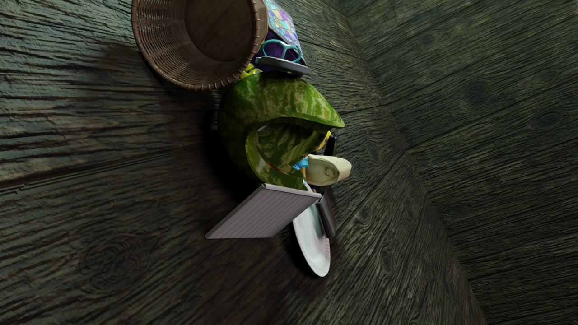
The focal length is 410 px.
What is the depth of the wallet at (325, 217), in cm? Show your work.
Opposite edges: (322, 193), (335, 235)
True size ≈ 11.6 cm
Apparent size = √((335 − 322)² + (235 − 193)²) = 44 px
Distance from the camera = focal length × true size / apparent size = 410 × 11.6 / 44 = 108.1 cm
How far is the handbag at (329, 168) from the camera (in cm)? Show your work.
Opposite edges: (306, 169), (351, 169)
True size ≈ 12.5 cm
Apparent size = 351 − 306 = 45 px
Distance from the camera = focal length × true size / apparent size = 410 × 12.5 / 45 = 113.9 cm
